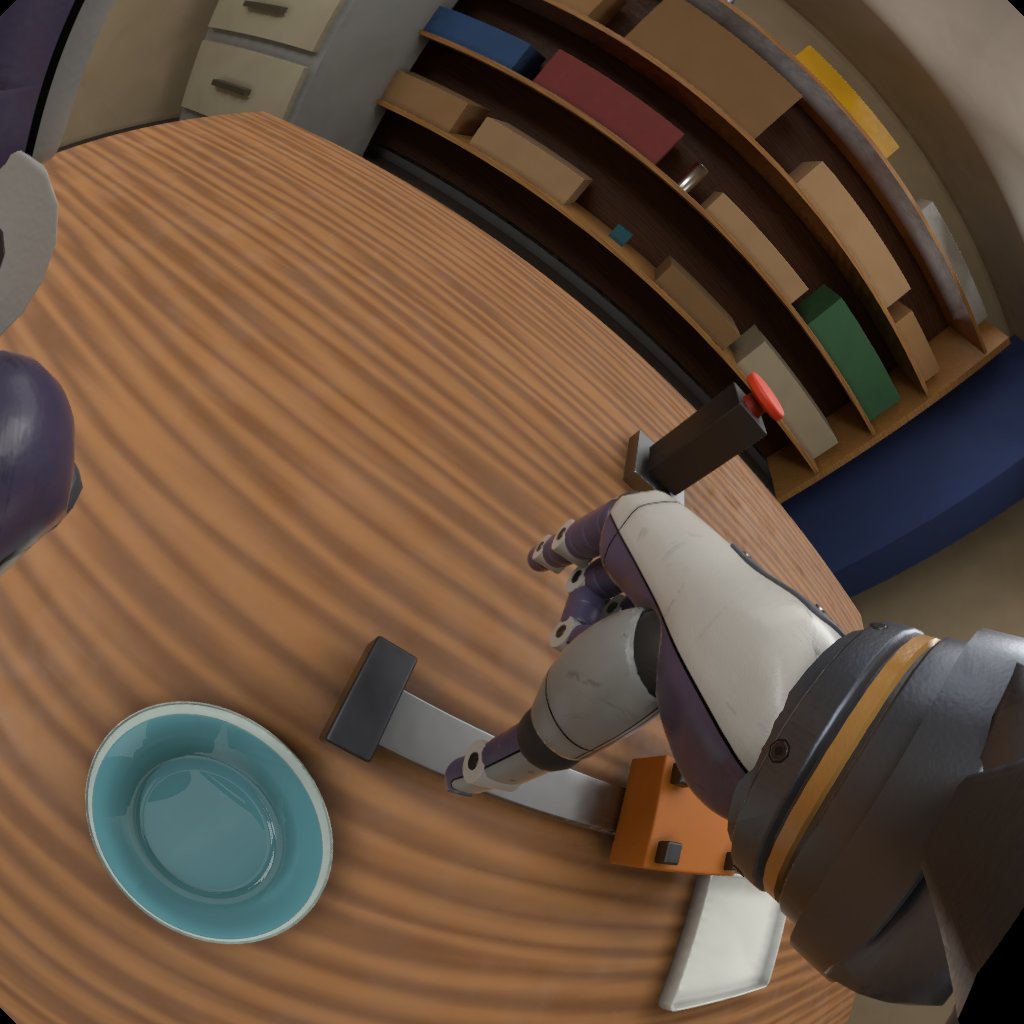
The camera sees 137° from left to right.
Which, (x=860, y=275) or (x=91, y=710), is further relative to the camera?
(x=860, y=275)

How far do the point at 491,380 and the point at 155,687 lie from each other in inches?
14.61

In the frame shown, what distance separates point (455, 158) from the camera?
2.459m

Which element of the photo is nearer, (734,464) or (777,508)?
(734,464)

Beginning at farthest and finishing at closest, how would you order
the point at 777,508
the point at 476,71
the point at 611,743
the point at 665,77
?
the point at 476,71
the point at 665,77
the point at 777,508
the point at 611,743

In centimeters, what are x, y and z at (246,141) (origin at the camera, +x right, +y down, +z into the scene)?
(-41.3, -57.6, 39.6)

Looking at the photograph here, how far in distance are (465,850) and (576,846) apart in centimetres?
8.3

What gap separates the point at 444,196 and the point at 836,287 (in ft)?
10.067

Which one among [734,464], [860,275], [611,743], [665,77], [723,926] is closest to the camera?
[611,743]

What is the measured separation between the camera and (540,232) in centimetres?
275.5

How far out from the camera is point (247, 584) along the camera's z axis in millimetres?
201

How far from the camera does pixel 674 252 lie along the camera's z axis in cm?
256.2

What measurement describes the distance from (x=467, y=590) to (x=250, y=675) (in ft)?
0.486

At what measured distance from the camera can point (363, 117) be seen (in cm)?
186.4

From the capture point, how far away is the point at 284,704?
0.601 ft

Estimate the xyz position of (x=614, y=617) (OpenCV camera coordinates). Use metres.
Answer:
(0.025, 0.026, 0.101)

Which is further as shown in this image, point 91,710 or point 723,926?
point 723,926

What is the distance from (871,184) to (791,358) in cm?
158.9

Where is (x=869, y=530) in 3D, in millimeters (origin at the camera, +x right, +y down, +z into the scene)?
(2598, 134, 2362)

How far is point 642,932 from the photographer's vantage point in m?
0.204

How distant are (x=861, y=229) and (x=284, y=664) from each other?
3150 millimetres

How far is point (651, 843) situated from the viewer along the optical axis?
0.202 metres

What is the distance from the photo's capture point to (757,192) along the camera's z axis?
2026 mm
